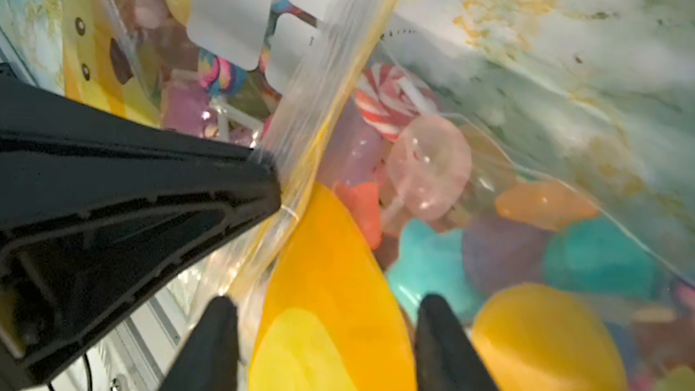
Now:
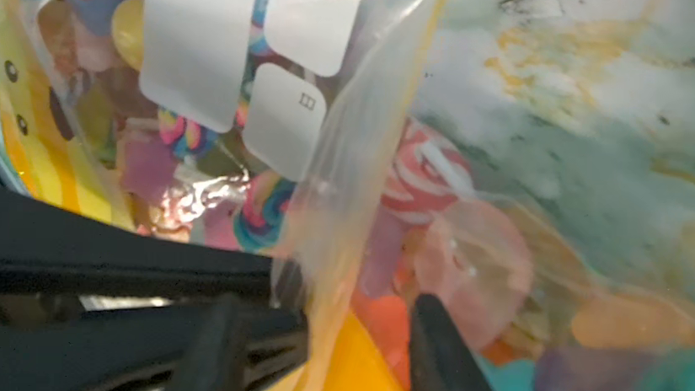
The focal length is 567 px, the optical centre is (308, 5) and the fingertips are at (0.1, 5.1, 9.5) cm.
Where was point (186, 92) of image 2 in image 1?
[223, 31]
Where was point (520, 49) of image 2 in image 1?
[478, 9]
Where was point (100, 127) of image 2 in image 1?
[149, 78]
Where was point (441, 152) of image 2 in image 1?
[414, 86]
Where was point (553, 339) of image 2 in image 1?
[480, 212]
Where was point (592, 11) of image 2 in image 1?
out of view
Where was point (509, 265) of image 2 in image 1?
[453, 158]
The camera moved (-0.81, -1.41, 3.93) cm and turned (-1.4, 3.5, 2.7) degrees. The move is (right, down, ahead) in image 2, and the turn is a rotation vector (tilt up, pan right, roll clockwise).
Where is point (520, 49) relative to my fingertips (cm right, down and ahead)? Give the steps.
Same point in image 1: (478, 9)
Lens distortion: small
With the camera's turn undone = (478, 9) rotated by (1.4, -3.5, -2.7) degrees = (441, -12)
Disparity in x = 441 - 520 = -79 px
Pixels from centre = 441 - 308 = 133 px
Depth = (focal length * move right - pixels from centre * move ahead) / disparity = (567 * (-0.81) - 133 * 3.93) / (-79) = (-459.27 - 522.69) / (-79) = -981.96 / (-79) = 12.4 cm
Right of the camera = (x - centre x) * depth / focal length = (520 - 308) * 12.4 / 567 = 4.6 cm
Down from the camera = (y - centre y) * depth / focal length = (49 - 5) * 12.4 / 567 = 1.0 cm
Offset = (right, down, depth) - fingertips = (4.6, 1.0, 12.4) - (0.1, 5.1, 9.5) = (4.5, -4.1, 2.9) cm
Would the fingertips close on that exact spot? no
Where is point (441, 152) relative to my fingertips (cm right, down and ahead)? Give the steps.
Same point in image 1: (414, 86)
Lens distortion: small
With the camera's turn undone = (414, 86) rotated by (1.4, -3.5, -2.7) degrees = (382, 67)
Disparity in y = 67 - 152 = -85 px
Pixels from centre = 67 - 5 = 62 px
Depth = (focal length * move down - pixels from centre * move ahead) / disparity = (567 * (-1.41) - 62 * 3.93) / (-85) = (-799.47 - 243.66) / (-85) = -1043.13 / (-85) = 12.3 cm
Right of the camera ~ 2.8 cm
Down from the camera ~ 3.0 cm
Offset = (right, down, depth) - fingertips = (2.8, 3.0, 12.3) - (0.1, 5.1, 9.5) = (2.7, -2.1, 2.8) cm
Would the fingertips close on that exact spot? no
